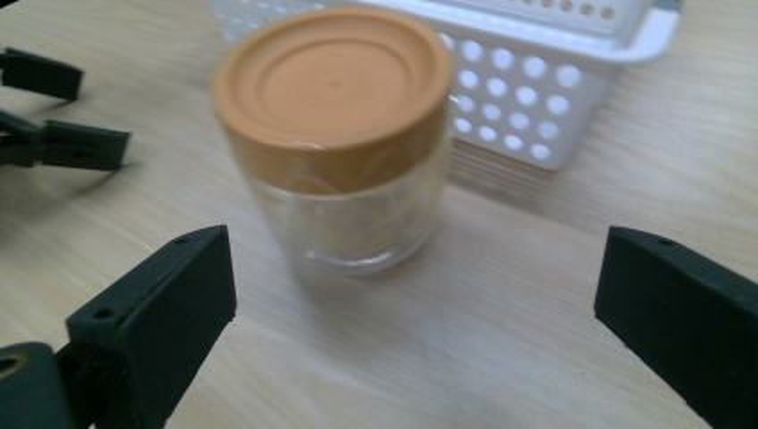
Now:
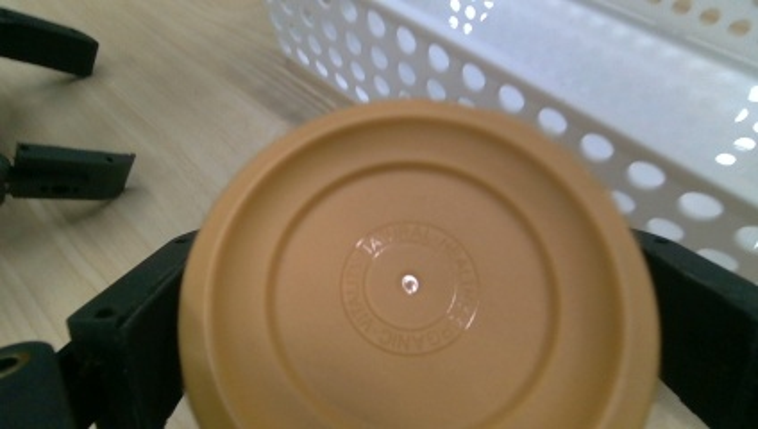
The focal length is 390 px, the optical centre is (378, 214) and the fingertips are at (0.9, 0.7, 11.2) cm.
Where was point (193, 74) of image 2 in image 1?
[165, 86]
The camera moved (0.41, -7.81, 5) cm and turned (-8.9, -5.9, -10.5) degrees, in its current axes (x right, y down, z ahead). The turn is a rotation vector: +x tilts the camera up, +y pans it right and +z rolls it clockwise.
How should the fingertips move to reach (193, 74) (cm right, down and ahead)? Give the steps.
In image 1: (165, 86)
Lens distortion: small
Without the rotation = (165, 86) rotated by (8.9, 5.9, 10.5) degrees = (234, -12)
Disparity in y = -12 - 74 = -86 px
Pixels from centre = -12 - 214 = -226 px
Depth = (focal length * move down - pixels from centre * move ahead) / disparity = (390 * (-7.81) - (-226) * 5) / (-86) = (-3045.9 - (-1130)) / (-86) = -1915.9 / (-86) = 22.3 cm
Right of the camera = (x - centre x) * depth / focal length = (193 - 378) * 22.3 / 390 = -10.6 cm
Down from the camera = (y - centre y) * depth / focal length = (74 - 214) * 22.3 / 390 = -8.0 cm
Offset = (right, down, depth) - fingertips = (-10.6, -8.0, 22.3) - (0.9, 0.7, 11.2) = (-11.5, -8.7, 11.1) cm
If I closed now, would that point be between the fingertips? no
